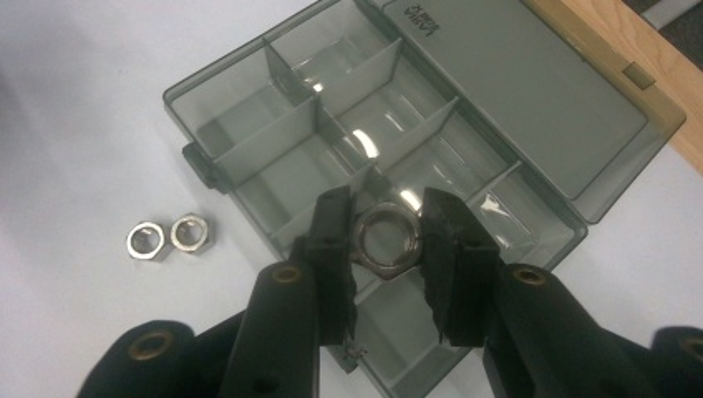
Query: Depth estimate for the shiny steel hex nut at pixel <191, 229>, please. No need to be exact.
Result: 21cm.
Query: Can you estimate how wide the shiny steel hex nut at pixel <191, 229> actually is? No need to be exact.
Result: 2cm.
